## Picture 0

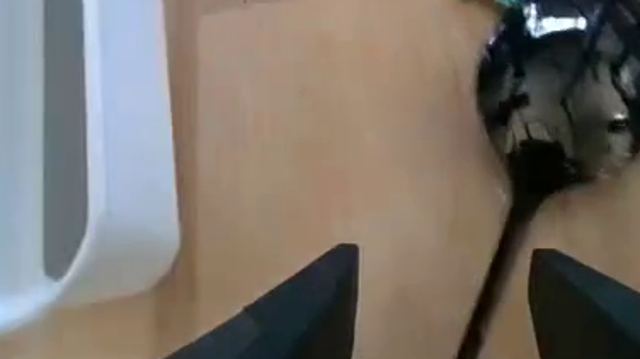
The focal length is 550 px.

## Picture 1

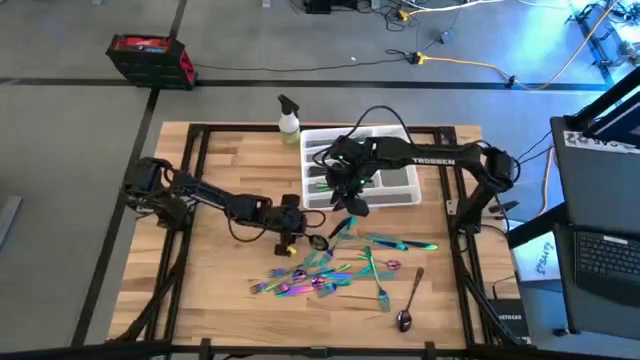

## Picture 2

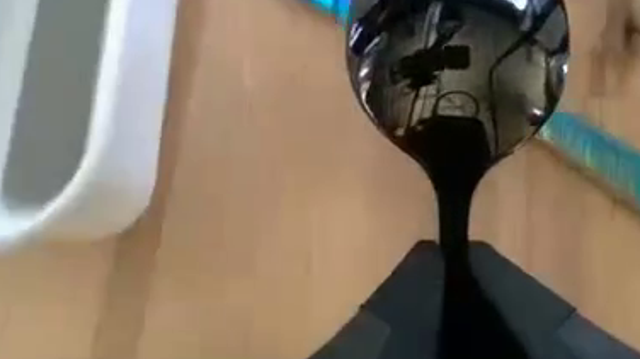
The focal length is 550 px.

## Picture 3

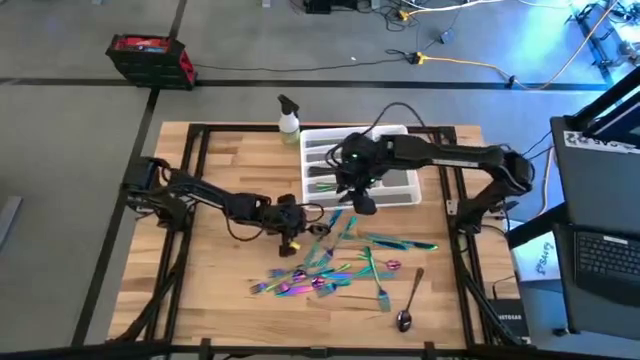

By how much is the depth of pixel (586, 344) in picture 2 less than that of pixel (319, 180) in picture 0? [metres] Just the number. 0.086
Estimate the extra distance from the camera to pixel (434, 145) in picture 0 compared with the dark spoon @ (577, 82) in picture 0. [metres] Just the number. 0.025
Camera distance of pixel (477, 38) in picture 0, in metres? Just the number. 0.146
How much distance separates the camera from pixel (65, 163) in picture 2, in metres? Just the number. 0.160
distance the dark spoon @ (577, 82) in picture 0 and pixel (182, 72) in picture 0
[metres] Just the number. 0.112
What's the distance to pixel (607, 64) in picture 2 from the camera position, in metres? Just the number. 0.153
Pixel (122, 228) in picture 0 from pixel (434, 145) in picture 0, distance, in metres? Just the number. 0.077
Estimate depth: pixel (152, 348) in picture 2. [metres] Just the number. 0.147
